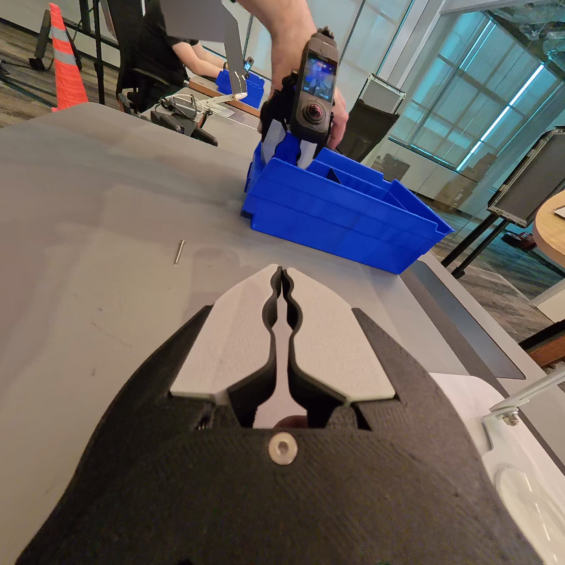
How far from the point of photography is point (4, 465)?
108 millimetres

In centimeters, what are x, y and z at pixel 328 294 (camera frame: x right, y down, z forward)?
(2.0, 0.5, 10.3)

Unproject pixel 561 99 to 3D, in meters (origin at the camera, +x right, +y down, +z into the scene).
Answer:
(5.160, -3.382, 4.391)

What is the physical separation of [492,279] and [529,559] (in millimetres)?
4184

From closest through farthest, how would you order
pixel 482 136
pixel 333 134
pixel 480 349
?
pixel 480 349 < pixel 333 134 < pixel 482 136

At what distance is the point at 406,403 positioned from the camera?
2.46 inches

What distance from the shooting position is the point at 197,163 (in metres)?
0.435

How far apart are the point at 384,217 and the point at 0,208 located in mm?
393

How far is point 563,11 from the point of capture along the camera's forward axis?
2895 mm

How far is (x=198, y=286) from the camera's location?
22.6 centimetres

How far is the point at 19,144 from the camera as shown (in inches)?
11.01

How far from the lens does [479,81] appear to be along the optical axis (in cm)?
425.4

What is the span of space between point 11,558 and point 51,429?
45mm

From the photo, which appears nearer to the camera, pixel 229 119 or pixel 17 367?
pixel 17 367

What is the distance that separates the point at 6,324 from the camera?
5.78 inches

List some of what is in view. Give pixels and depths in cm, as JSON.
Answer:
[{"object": "orange traffic cone", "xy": [65, 61], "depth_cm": 172.6}, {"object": "bin", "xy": [336, 220], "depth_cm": 31.3}]

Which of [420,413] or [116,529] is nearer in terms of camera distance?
[116,529]

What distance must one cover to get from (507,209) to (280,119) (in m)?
1.074
